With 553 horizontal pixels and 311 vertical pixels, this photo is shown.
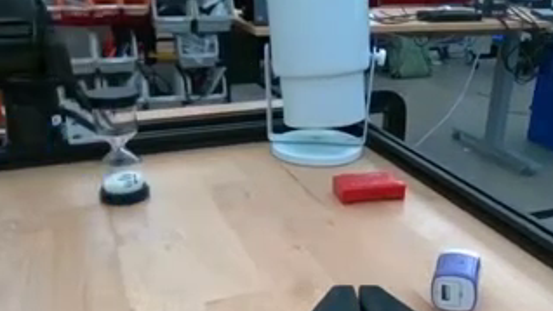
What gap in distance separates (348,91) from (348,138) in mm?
61

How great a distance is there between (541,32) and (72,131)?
8.081 ft

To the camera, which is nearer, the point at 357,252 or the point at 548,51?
the point at 357,252

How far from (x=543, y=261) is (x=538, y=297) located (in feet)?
0.174

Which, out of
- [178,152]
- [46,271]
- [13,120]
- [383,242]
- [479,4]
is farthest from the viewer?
[479,4]

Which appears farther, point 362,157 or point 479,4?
point 479,4

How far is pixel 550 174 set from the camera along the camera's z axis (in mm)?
2778

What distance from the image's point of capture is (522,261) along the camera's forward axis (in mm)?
420

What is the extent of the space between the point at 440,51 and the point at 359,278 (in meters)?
4.753

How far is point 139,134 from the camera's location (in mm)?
655

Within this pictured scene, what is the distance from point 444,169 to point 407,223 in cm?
10.0

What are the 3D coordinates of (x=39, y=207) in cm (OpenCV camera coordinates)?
(-21.6, 4.9, 51.9)

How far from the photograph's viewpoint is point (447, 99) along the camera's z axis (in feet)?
13.144

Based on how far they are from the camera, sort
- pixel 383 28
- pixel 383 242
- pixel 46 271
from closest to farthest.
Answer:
pixel 46 271, pixel 383 242, pixel 383 28

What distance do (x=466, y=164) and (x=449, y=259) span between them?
269.4 centimetres

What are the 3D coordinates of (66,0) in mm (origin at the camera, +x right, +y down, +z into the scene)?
(-747, -548, 2104)

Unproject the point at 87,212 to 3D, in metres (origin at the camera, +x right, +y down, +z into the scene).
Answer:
(-0.168, 0.052, 0.507)

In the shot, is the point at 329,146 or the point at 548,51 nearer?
the point at 329,146

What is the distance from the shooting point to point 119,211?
51.0cm

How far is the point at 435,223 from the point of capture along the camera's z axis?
0.482 meters

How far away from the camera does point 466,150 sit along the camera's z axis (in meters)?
3.091

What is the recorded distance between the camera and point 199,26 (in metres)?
2.165

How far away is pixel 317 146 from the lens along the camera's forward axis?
0.630 m
